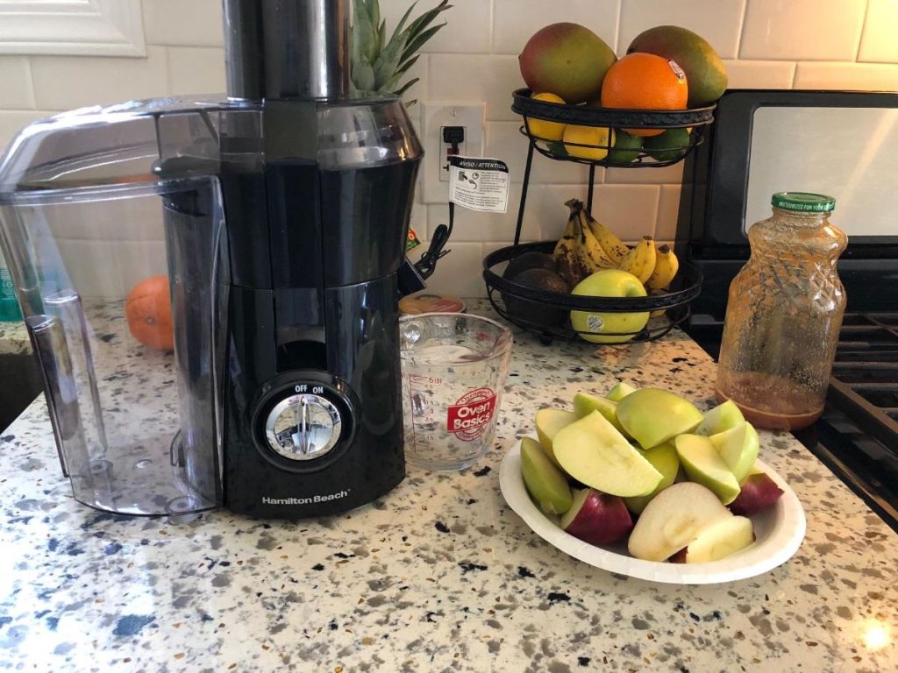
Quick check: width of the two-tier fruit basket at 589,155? 0.25 metres.
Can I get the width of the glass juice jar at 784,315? 0.11 metres.
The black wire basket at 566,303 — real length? 0.22 metres.
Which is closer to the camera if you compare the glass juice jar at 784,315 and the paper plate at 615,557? The paper plate.
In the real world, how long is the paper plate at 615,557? 0.23 metres.
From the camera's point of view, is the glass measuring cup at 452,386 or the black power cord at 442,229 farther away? The black power cord.
